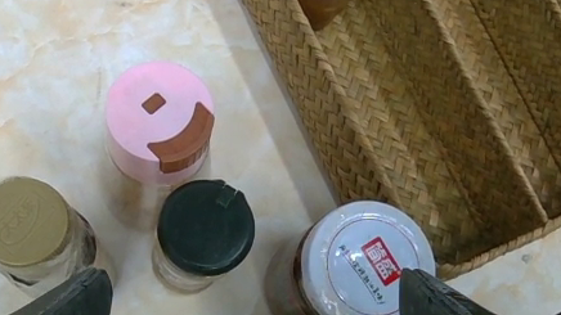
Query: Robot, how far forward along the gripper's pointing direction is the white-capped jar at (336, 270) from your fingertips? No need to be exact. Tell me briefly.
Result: Around 2 in to go.
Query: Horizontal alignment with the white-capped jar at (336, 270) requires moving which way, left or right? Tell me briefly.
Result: My answer: right.
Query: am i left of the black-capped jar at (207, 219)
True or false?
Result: false
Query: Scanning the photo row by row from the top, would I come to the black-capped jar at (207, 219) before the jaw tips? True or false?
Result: True.
